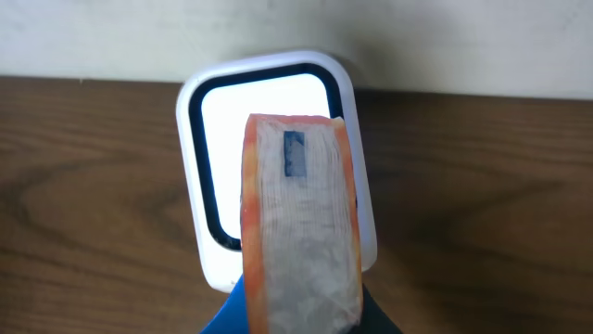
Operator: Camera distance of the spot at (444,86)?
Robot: roughly 0.231 m
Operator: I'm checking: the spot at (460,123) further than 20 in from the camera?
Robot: no
